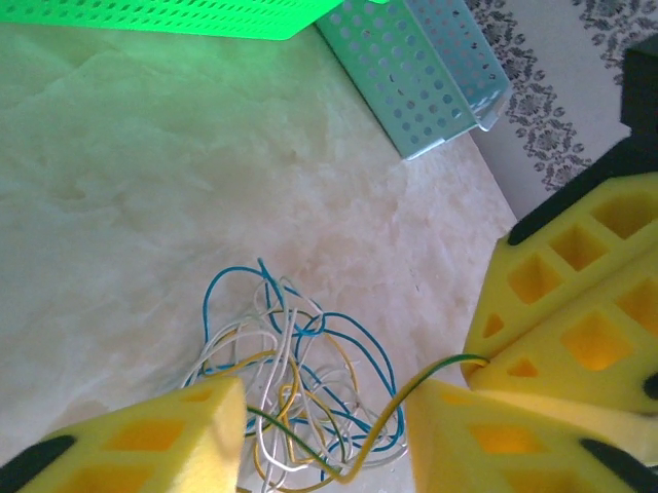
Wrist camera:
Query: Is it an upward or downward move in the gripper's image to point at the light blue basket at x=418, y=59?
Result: up
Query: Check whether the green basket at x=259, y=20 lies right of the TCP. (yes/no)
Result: No
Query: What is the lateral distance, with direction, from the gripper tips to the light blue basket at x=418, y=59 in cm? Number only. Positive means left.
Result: -8.1
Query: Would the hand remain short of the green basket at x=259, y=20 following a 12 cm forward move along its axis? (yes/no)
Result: Yes
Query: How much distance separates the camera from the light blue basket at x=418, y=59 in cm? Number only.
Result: 35.2
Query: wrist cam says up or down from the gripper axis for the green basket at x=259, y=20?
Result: up
